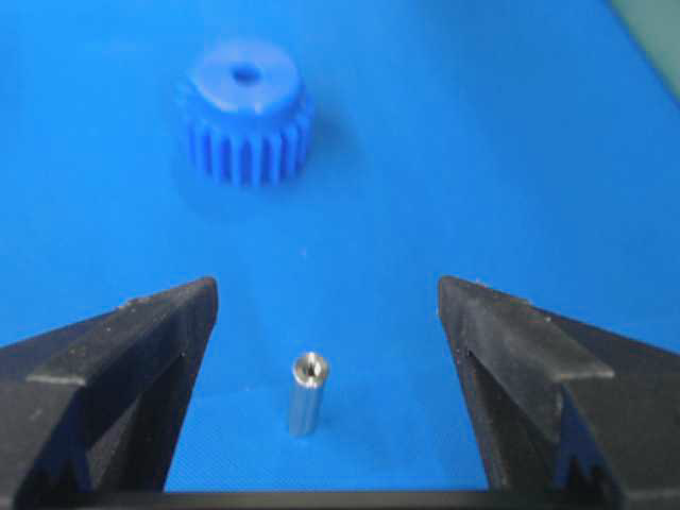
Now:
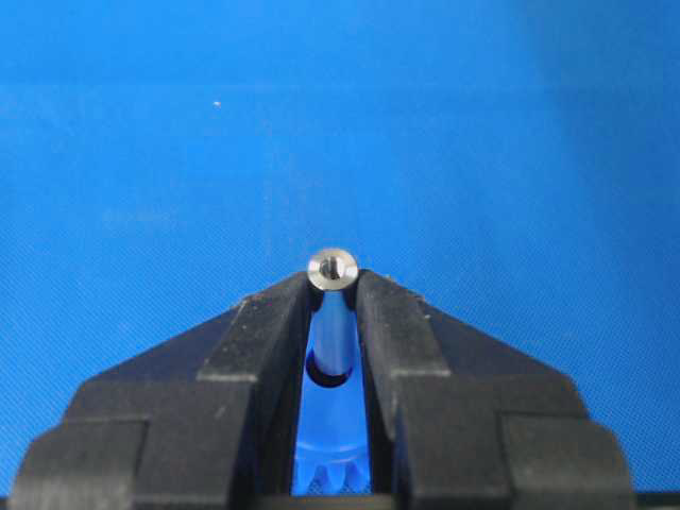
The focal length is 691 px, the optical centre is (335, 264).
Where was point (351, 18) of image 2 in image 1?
out of view
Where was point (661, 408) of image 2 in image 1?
[477, 173]
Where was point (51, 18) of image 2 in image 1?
out of view
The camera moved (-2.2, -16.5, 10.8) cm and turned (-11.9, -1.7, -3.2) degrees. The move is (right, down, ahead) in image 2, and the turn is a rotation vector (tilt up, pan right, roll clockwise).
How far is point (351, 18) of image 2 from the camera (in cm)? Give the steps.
Same point in image 1: out of view, so can't triangulate
Depth by eye: about 31.0 cm
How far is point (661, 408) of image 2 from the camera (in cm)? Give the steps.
Same point in image 1: (477, 173)
Lens distortion: small
Without the rotation = (477, 173) rotated by (11.9, 1.7, 3.2) degrees = (516, 29)
Shift in y = 29 - 408 = -379 px
Pixels from centre = 29 - 264 = -235 px
Depth = (focal length * move down - pixels from centre * move ahead) / shift = (691 * (-16.5) - (-235) * 10.8) / (-379) = (-11401.5 - (-2538)) / (-379) = -8863.5 / (-379) = 23.4 cm
